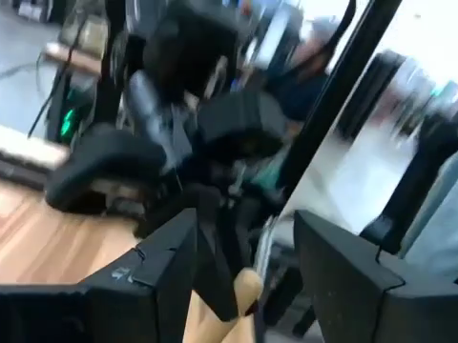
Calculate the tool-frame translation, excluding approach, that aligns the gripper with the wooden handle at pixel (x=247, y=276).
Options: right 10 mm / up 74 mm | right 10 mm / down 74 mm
right 10 mm / down 74 mm
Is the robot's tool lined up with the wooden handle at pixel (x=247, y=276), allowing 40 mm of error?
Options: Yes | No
No
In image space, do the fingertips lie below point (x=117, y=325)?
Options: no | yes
no
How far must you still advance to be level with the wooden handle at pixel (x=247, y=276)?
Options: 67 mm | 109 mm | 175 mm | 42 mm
67 mm
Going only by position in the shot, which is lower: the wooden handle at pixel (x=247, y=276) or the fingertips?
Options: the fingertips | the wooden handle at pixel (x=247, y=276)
the wooden handle at pixel (x=247, y=276)
